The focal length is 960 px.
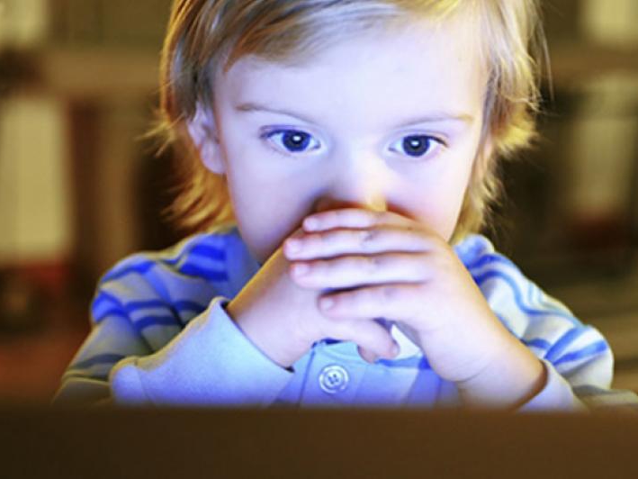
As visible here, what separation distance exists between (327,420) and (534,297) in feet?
1.64

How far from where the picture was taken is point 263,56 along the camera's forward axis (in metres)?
0.53

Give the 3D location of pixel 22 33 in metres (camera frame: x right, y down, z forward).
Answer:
(-0.87, -0.61, 2.86)

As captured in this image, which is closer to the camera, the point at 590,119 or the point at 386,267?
the point at 386,267

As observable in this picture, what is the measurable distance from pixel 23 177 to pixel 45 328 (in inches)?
24.6

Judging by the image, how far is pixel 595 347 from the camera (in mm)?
650

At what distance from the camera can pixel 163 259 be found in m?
0.73

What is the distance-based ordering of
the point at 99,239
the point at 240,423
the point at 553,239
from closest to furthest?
the point at 240,423
the point at 99,239
the point at 553,239

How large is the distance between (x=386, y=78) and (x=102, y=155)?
217 centimetres

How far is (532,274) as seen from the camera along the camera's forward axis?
2.89 metres

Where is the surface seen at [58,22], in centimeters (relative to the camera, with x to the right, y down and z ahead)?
(-69, -58, 257)

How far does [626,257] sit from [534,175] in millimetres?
403

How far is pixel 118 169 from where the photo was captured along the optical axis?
2.60m

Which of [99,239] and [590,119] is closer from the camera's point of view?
[99,239]

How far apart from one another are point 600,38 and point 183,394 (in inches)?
119

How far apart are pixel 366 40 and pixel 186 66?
16cm

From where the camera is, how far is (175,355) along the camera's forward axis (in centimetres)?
53

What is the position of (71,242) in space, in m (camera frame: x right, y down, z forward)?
(-0.75, 0.01, 2.91)

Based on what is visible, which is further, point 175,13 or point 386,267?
point 175,13

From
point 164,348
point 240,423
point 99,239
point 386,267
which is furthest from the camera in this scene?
point 99,239

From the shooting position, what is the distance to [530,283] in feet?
2.27

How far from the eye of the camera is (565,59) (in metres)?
2.82

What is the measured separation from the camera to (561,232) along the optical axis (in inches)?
131
